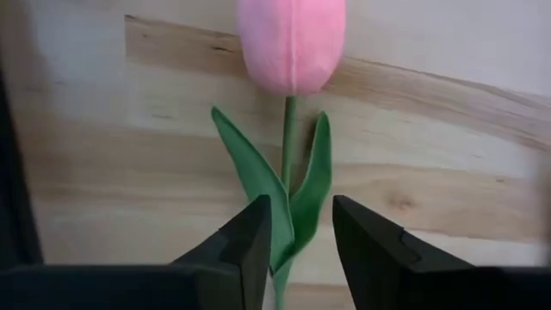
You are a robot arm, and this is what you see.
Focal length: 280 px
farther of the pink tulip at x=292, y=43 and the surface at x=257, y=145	The surface at x=257, y=145
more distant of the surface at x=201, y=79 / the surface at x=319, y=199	The surface at x=319, y=199
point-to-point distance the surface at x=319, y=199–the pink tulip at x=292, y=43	8 centimetres
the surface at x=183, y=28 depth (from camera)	11 centimetres
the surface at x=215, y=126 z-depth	12 centimetres
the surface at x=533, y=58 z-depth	13 centimetres
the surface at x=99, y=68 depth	11 centimetres
